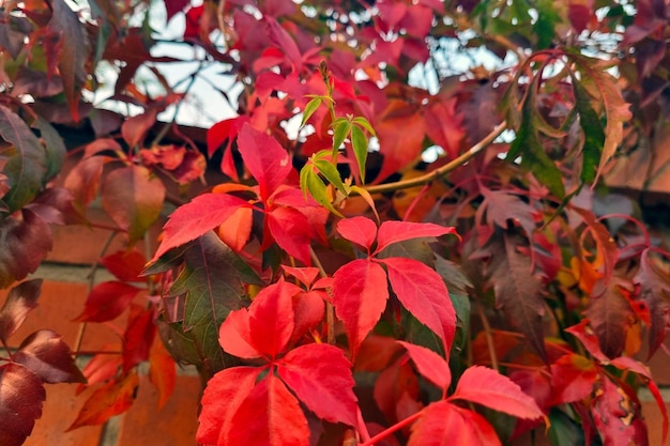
What does the red leaf at (360,298) measure across? (in mm) Just the number.
32

What's the range from the camera to the green leaf at (210,294)? (in mm) Just the number.
516

Give me a length estimate for the red leaf at (360,298). (in mm) Just the number.
61

What is the longest measurement of the orange leaf at (108,401)? (in mm) Just the number.
78

What is the longest dimension of the green leaf at (210,294)? (in mm) Just the number.
94

